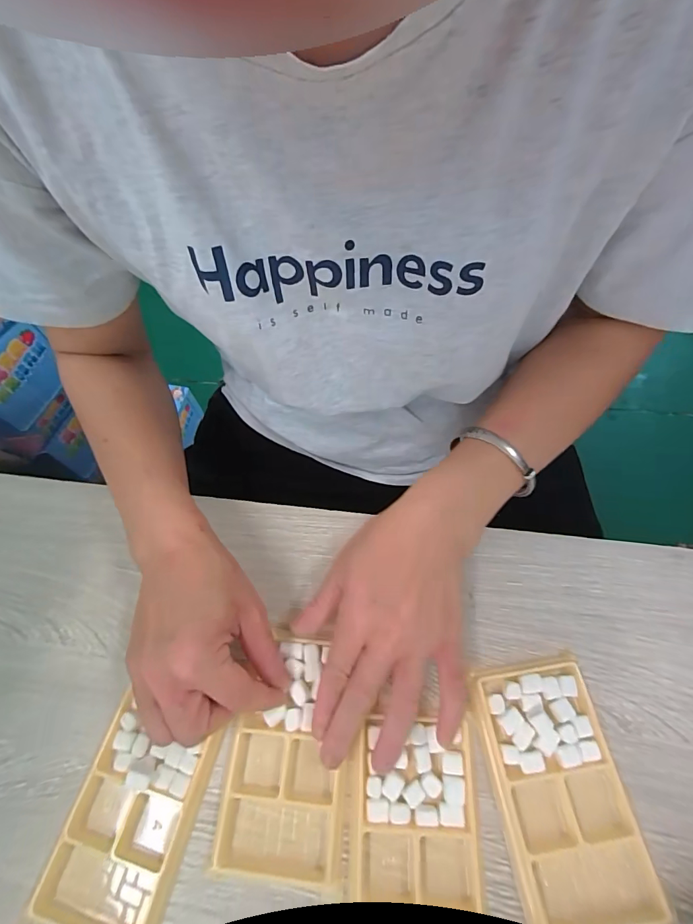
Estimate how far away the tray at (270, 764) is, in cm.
27.0
